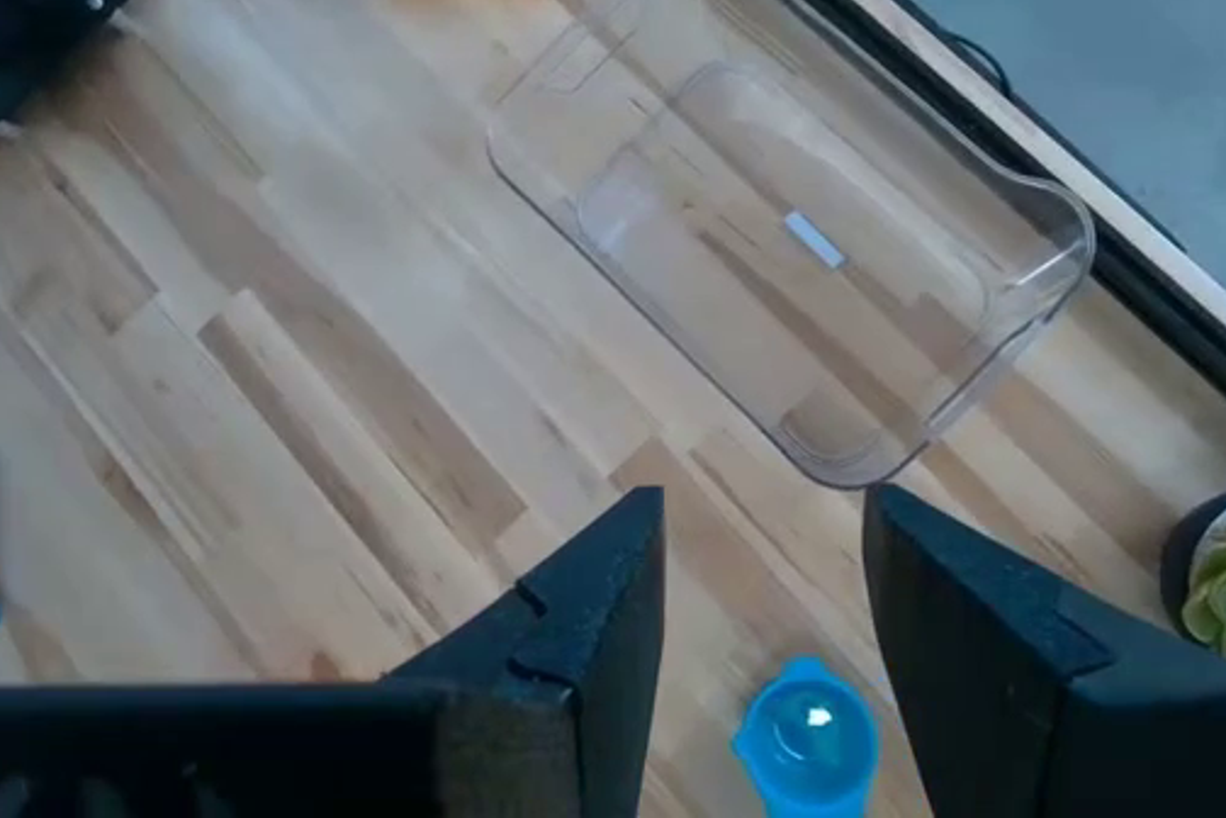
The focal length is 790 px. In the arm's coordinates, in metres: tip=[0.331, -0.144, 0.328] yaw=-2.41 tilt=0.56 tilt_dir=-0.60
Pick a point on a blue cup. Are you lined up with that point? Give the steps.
Blue cup: pixel (806, 743)
Spot straight below the gripper: (807, 523)
Offset right in the image ~ -0.002 m
Offset up in the image ~ -0.112 m
Image right, in the arm's axes = (cos(yaw), sin(yaw)) = (cos(-2.41), sin(-2.41)) = (-0.744, -0.668)
Image up, in the arm's axes = (-sin(yaw), cos(yaw)) = (0.668, -0.744)
Move = offset right * image right + offset up * image up = -0.002 * (-0.744, -0.668) + (-0.112) * (0.668, -0.744) = (-0.073, 0.085) m
Target = tip + move = (0.331, -0.144) + (-0.073, 0.085) = (0.258, -0.059) m
Length of the move = sqrt((-0.073)**2 + 0.085**2) = 0.112 m
Lined up (within 0.02 m)? 0.112 >= 0.02, so no
